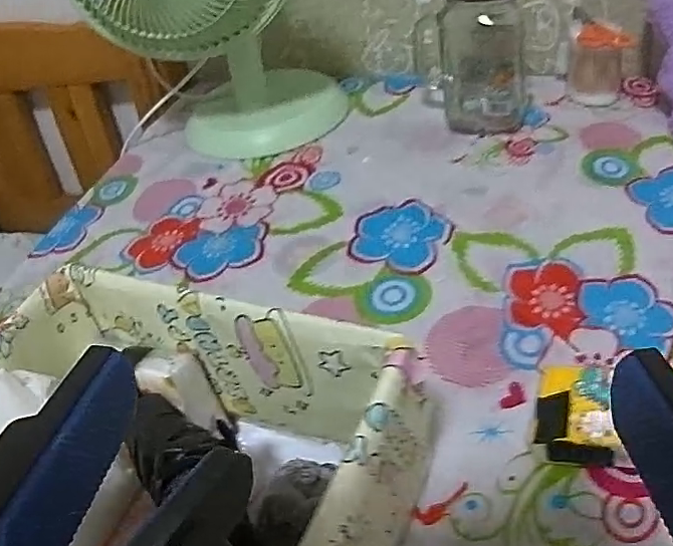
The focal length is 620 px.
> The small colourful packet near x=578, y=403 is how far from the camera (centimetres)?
That's 28.0 cm.
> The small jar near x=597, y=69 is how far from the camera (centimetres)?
That's 52.3 cm.
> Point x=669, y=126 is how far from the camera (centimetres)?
That's 49.9 cm.
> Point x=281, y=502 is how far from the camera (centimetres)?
That's 23.0 cm.
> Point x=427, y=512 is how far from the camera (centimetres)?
That's 28.1 cm.
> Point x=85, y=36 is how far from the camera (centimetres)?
That's 70.0 cm.
